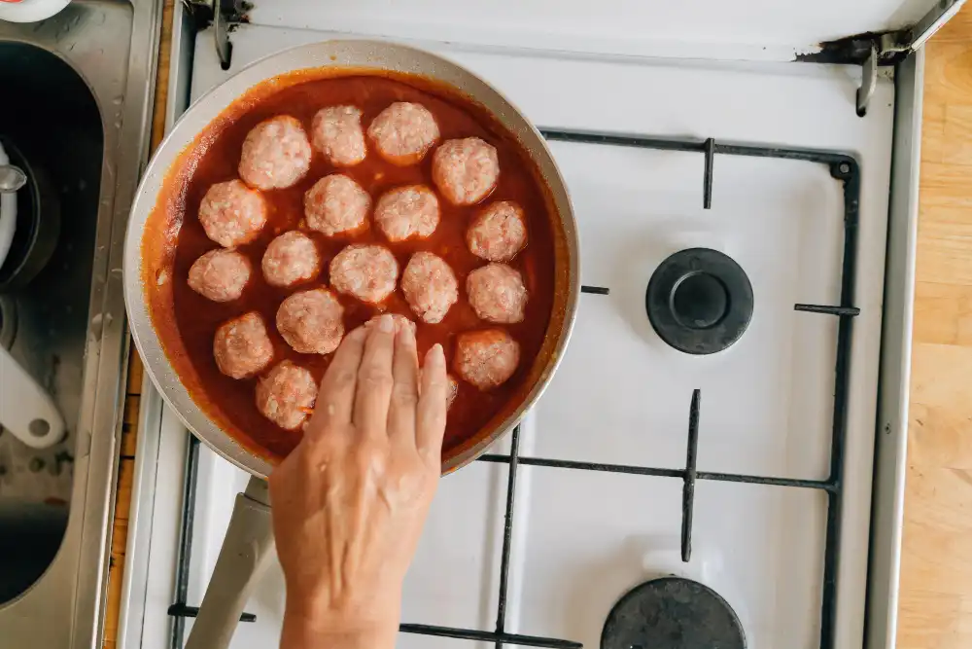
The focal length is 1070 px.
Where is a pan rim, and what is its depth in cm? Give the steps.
Location: (317, 62)
Edge pixels: (126, 304), (538, 132)
Size in pixels = sqrt((538 - 126)**2 + (304 - 132)**2) = 446 px
Physical size ~ 26.4 cm
Distance from the camera = focal length * physical size / size in pixels = 1070 * 26.4 / 446 = 63.3 cm
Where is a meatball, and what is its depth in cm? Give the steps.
Location: (275, 154)
Edge pixels: (251, 186), (298, 122)
Size in pixels = sqrt((298 - 251)**2 + (186 - 122)**2) = 79 px
Physical size ~ 4.8 cm
Distance from the camera = focal length * physical size / size in pixels = 1070 * 4.8 / 79 = 65.0 cm
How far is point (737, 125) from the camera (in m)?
0.687
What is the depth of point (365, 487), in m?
0.529
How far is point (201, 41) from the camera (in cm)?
69.3
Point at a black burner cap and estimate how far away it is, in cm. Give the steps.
Location: (699, 301)
Edge pixels: (651, 276), (748, 325)
Size in pixels = sqrt((748 - 651)**2 + (325 - 276)**2) = 109 px
Physical size ~ 6.8 cm
Distance from the camera = focal length * physical size / size in pixels = 1070 * 6.8 / 109 = 66.8 cm
